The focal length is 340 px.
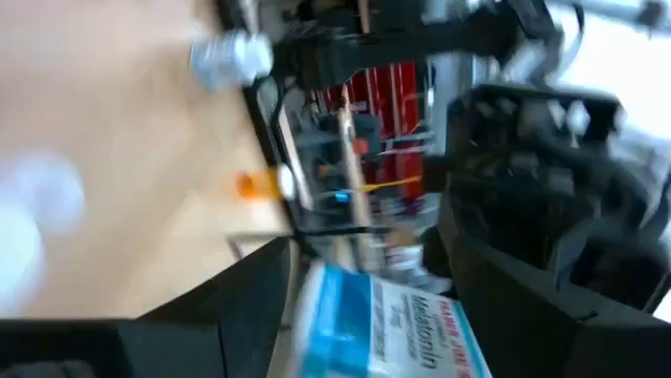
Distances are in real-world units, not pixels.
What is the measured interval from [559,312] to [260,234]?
48.9 cm

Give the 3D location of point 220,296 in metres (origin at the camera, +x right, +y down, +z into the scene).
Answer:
(-0.023, 0.021, 0.066)

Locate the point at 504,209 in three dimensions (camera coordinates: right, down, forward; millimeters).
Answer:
(73, 8, 147)

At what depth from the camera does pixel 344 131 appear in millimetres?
2415

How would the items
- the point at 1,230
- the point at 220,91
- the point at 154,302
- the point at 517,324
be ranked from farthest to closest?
the point at 220,91 → the point at 154,302 → the point at 1,230 → the point at 517,324

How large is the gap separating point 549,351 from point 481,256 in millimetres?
28

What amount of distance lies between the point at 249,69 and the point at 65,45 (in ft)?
0.604

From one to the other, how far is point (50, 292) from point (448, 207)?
232 mm

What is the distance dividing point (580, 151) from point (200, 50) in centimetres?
37.4

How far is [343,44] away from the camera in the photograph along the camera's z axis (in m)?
0.458

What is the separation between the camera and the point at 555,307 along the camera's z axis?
0.203 feet

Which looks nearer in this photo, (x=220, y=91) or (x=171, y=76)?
(x=171, y=76)

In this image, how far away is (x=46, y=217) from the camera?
0.141 metres

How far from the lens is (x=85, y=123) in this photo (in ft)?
0.774

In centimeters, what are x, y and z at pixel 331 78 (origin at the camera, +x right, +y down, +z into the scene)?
(-0.8, -16.1, 48.1)

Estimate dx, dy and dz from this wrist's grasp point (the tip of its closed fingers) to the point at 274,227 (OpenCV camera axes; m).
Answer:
(-0.118, 0.042, 0.472)

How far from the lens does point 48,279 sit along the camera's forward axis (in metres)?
0.200

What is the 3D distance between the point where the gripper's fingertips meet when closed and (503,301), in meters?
0.043

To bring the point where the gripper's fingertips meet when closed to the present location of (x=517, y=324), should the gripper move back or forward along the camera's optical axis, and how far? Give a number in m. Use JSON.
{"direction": "back", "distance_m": 0.036}

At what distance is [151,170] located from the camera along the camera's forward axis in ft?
0.978

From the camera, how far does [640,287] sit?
171mm

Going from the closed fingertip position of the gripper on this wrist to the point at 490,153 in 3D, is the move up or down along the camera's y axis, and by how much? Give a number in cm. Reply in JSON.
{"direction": "up", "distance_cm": 3.6}

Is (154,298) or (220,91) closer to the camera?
(154,298)

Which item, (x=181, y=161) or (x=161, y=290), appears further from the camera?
(x=181, y=161)

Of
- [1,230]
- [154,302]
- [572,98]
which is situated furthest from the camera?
[154,302]

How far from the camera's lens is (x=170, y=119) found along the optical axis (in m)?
0.332

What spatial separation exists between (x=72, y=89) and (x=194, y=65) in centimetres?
16.9
